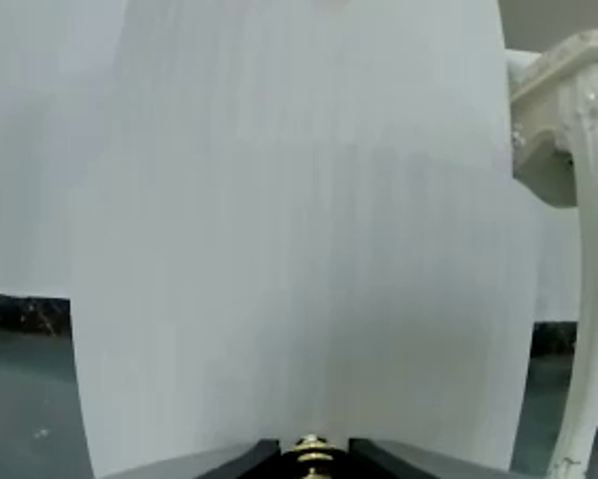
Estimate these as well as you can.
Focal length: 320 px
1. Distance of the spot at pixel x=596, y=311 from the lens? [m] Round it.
Approx. 0.17 m.
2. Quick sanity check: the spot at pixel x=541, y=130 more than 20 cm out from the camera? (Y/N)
Y.
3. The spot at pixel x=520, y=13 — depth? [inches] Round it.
Approx. 21 in.
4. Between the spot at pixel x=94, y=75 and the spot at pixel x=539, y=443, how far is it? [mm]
Approx. 1086 mm.
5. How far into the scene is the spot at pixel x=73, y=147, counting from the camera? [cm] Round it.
Approx. 67 cm.
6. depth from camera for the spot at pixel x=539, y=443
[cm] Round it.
Approx. 29 cm.
